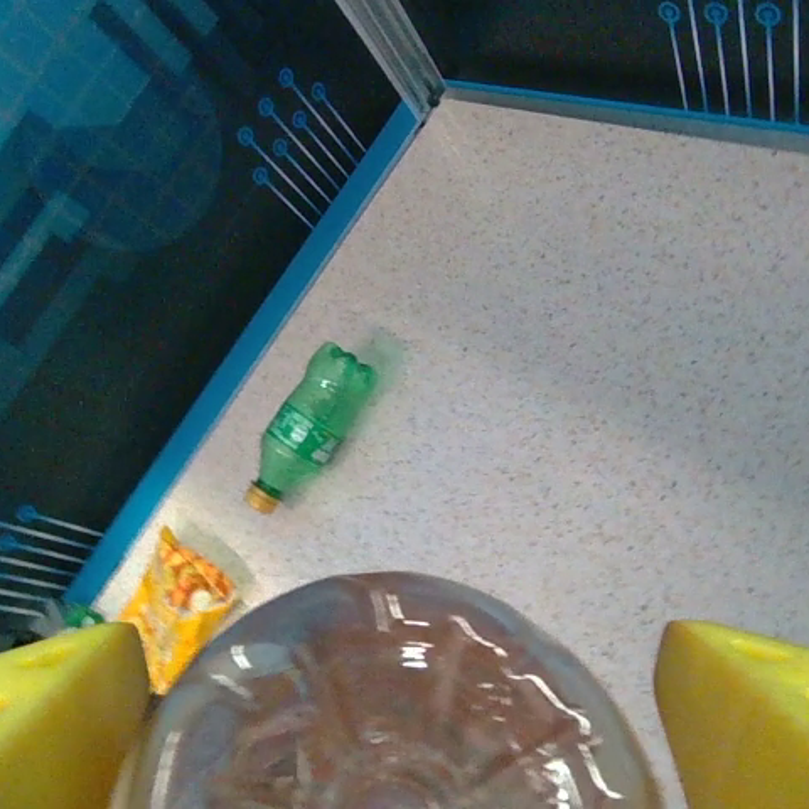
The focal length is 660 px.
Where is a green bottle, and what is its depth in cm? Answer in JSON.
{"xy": [309, 430], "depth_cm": 56.7}
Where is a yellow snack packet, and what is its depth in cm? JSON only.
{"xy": [186, 590], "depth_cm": 59.4}
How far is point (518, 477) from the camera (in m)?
0.504
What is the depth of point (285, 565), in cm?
58.6
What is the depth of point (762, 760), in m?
0.070
